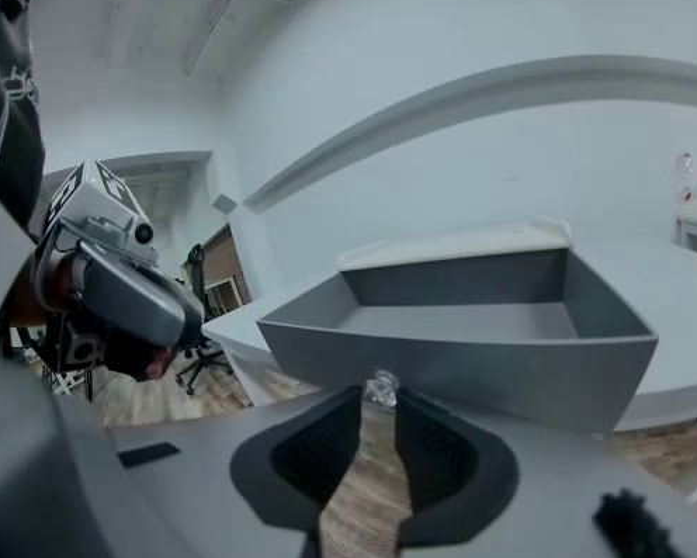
(1) Depth estimate for the point at [558, 257], please.
Solution: 11.4 cm.
(2) How far does the point at [382, 319] lie from the point of view of this shot?
Solution: 21.4 cm.
(3) The point at [211, 245] is how far from the camera?
Solution: 290.1 cm.
(4) What distance is the point at [450, 107] from the camera at?
Solution: 77.1 cm.
(5) Camera distance of the point at [411, 169]?
Solution: 99.7 cm.
(6) Estimate depth: the point at [385, 316].
Solution: 21.6 cm.
(7) Checking: how far is the point at [342, 346] from my camera right now?
Solution: 11.1 cm.
(8) Please determine how far apart the point at [450, 107] and the point at [385, 316] are.
Solution: 110.7 cm.
